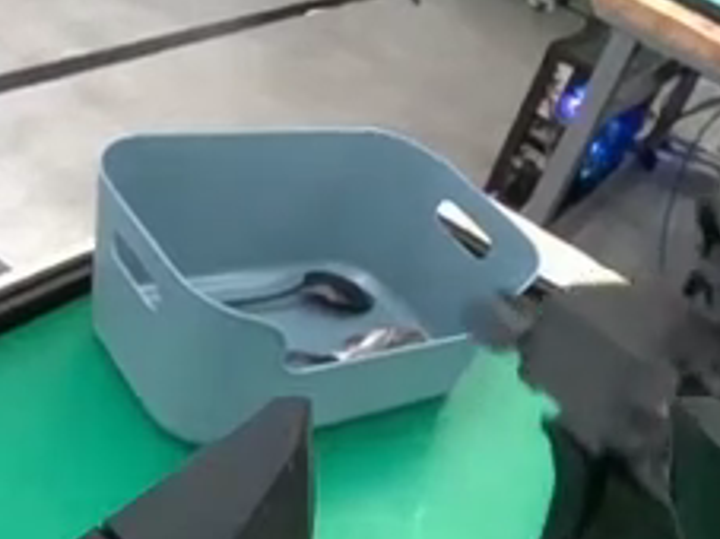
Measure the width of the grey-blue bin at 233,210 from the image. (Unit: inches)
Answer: Around 11.3 in across.
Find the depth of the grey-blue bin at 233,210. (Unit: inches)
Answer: Looks like 28.0 in.
